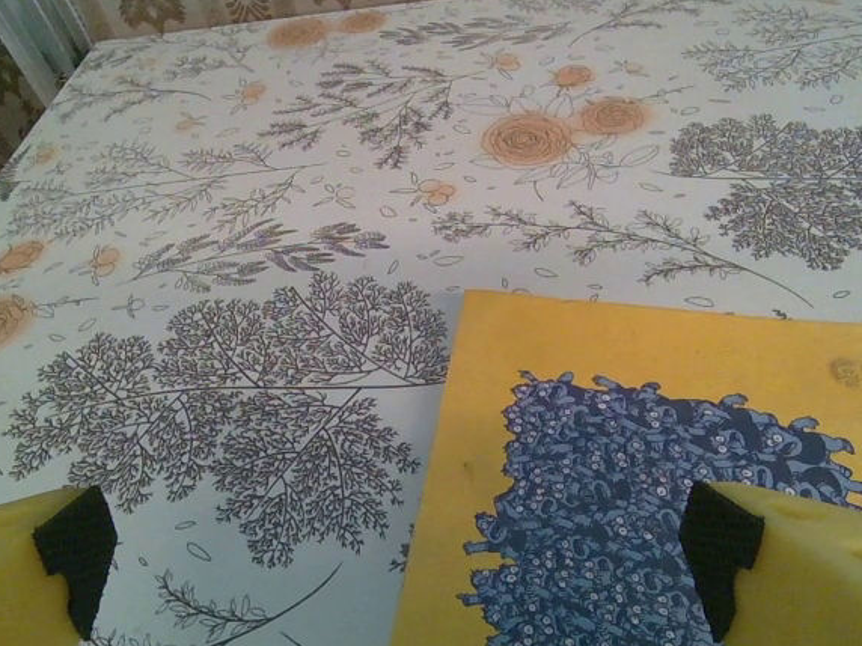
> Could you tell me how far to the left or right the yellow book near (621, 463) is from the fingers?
Right by 5.9 centimetres
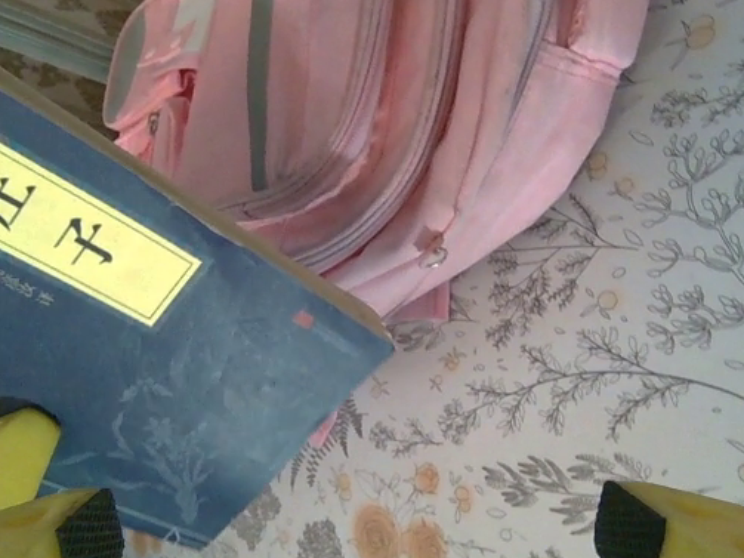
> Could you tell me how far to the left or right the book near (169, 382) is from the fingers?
Left by 6.5 centimetres
